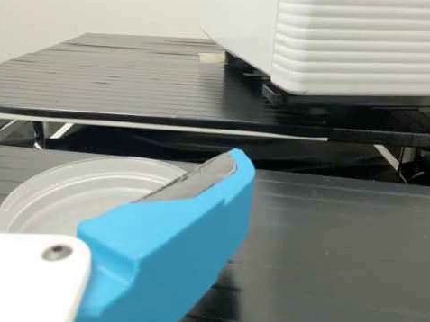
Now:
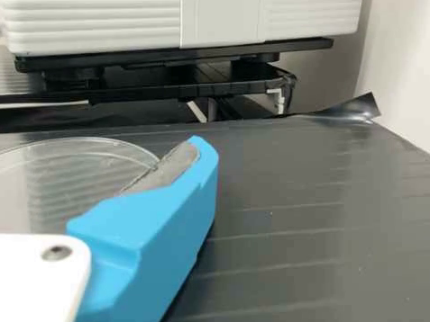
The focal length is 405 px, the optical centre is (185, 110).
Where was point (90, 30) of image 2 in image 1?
[369, 73]
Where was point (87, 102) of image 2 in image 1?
[326, 139]
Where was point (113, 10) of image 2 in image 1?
[397, 54]
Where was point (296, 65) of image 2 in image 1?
out of view
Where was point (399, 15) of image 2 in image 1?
out of view
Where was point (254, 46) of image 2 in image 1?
out of view
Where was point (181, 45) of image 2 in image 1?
out of view
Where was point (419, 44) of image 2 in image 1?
out of view
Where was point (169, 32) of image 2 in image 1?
out of view
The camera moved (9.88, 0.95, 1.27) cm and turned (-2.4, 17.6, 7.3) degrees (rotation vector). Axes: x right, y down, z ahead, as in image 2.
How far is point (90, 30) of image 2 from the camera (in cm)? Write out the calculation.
Same point in image 1: (369, 73)
Lens distortion: small
Without the rotation = (369, 73) rotated by (2.4, -17.6, -7.3) degrees = (228, 46)
Disparity in x = 228 − 90 = 138 px
Pixels from centre = 228 − 185 = 43 px
Depth = (focal length × move right − pixels from centre × move ahead) ÷ disparity = (405 × 9.88 − 43 × 1.27) ÷ 138 = (4001.4 − 54.61) ÷ 138 = 3946.79 ÷ 138 = 28.6 cm
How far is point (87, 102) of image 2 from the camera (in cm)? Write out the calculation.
Same point in image 1: (326, 139)
Lens distortion: small
Without the rotation = (326, 139) rotated by (2.4, -17.6, -7.3) degrees = (198, 111)
Disparity in x = 198 − 87 = 111 px
Pixels from centre = 198 − 185 = 13 px
Depth = (focal length × move right − pixels from centre × move ahead) ÷ disparity = (405 × 9.88 − 13 × 1.27) ÷ 111 = (4001.4 − 16.51) ÷ 111 = 3984.89 ÷ 111 = 35.9 cm
